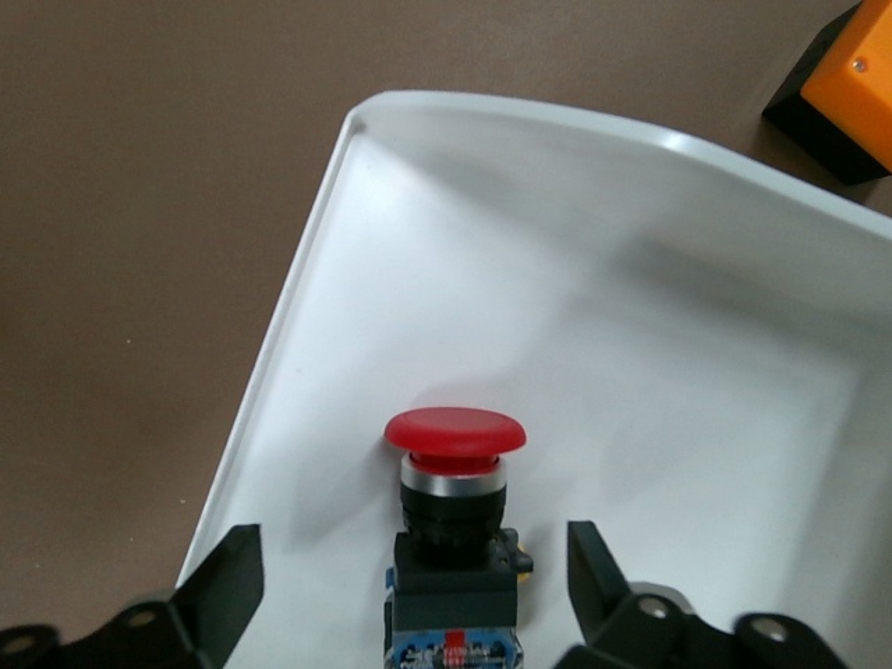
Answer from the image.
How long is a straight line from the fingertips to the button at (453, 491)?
~3.0 centimeters

